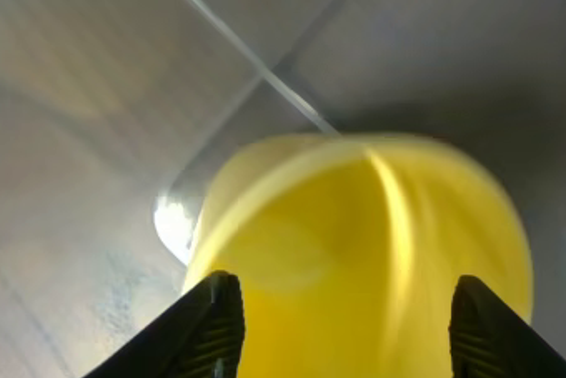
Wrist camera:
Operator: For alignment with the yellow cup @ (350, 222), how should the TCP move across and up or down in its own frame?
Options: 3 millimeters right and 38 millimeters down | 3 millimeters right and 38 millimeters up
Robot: 3 millimeters right and 38 millimeters down
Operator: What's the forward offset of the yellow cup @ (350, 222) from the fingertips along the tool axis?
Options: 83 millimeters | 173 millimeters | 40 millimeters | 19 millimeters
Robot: 83 millimeters
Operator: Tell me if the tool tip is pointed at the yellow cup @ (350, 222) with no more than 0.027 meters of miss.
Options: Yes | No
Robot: No
